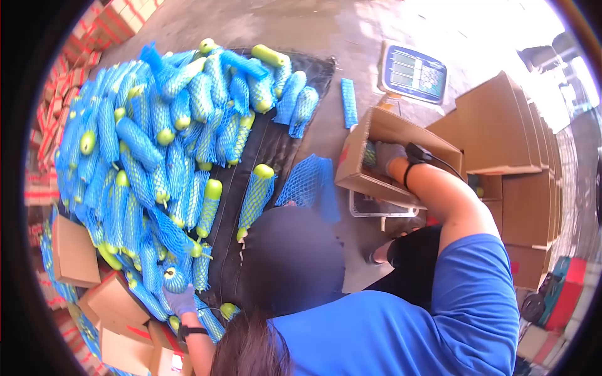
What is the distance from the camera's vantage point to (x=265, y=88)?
1.984 ft

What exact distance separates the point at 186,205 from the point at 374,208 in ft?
2.24

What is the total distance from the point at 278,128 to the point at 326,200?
333mm

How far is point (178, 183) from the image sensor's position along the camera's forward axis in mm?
498

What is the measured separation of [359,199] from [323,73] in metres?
0.57

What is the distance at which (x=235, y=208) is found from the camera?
68.4cm

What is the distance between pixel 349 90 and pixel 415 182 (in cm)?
55.6

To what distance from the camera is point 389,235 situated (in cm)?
73.6

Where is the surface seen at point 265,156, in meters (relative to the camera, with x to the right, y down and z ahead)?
(-0.199, -0.134, 0.698)

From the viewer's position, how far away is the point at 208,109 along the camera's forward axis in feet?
1.65

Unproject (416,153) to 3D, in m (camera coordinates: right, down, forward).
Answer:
(0.237, -0.093, 0.414)

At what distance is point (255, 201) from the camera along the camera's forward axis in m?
0.63

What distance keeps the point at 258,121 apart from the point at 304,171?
27.8 cm

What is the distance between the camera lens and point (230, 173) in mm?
685

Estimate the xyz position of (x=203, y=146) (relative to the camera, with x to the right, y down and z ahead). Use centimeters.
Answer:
(-39.6, -15.5, 56.7)

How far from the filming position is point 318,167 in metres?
0.71

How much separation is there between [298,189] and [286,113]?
0.29 metres

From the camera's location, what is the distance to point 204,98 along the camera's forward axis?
49.9 centimetres
